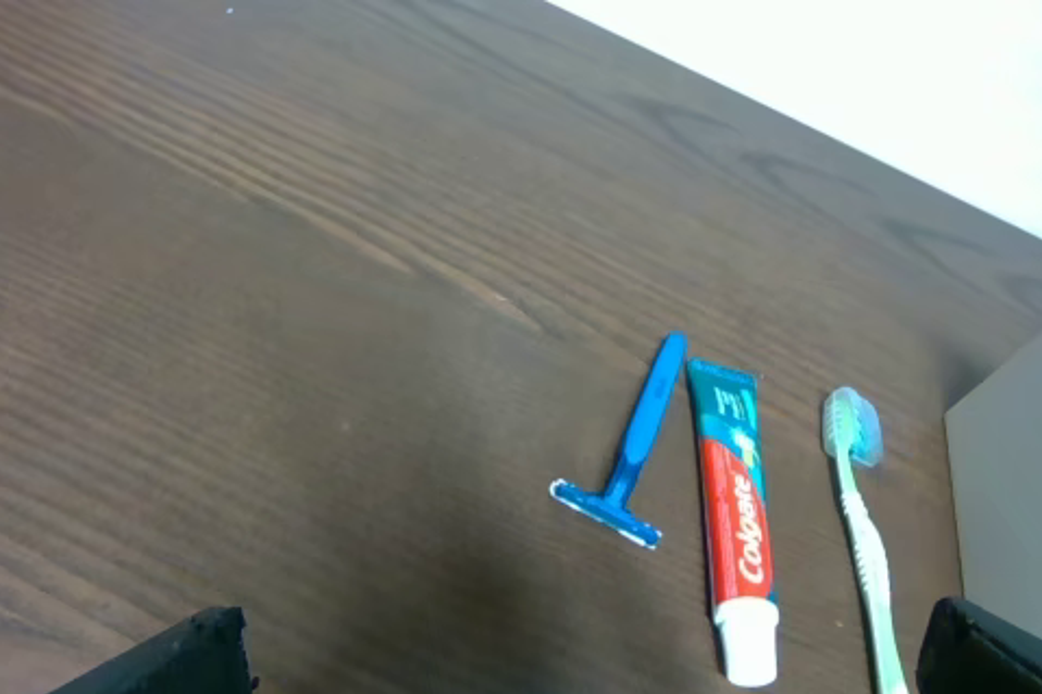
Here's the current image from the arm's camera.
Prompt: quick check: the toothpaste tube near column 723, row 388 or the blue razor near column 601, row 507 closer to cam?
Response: blue razor

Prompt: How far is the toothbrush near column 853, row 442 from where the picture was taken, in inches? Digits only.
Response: 12.7

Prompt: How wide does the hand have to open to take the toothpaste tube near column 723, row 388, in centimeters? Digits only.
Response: 2.1

